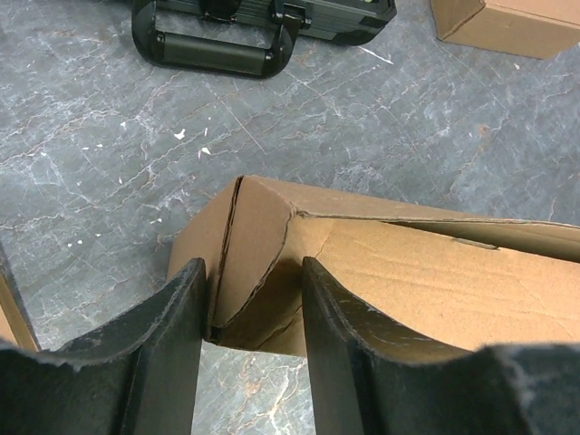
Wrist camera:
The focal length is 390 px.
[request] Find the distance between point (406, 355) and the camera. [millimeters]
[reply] 65
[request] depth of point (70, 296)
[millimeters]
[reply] 269
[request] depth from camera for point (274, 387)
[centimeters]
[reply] 31.6
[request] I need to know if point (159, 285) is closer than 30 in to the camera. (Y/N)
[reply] Y
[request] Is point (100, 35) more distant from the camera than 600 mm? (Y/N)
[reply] N
